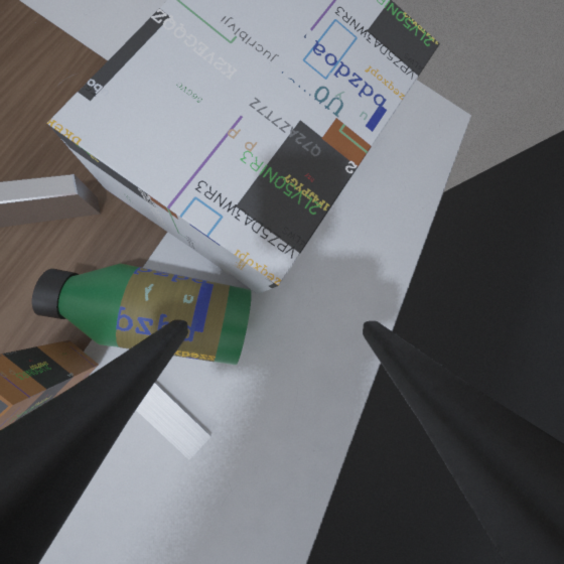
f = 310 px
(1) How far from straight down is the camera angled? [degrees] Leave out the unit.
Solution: 14
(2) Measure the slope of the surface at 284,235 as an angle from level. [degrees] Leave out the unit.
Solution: 0
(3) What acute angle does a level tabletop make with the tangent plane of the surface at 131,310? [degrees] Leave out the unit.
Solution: 3
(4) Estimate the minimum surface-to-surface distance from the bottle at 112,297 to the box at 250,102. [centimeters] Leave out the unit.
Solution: 0.4
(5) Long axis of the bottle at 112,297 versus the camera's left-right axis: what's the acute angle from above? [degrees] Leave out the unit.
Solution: 11
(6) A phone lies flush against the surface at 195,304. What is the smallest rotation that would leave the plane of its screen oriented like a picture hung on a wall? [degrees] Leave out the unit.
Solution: 70
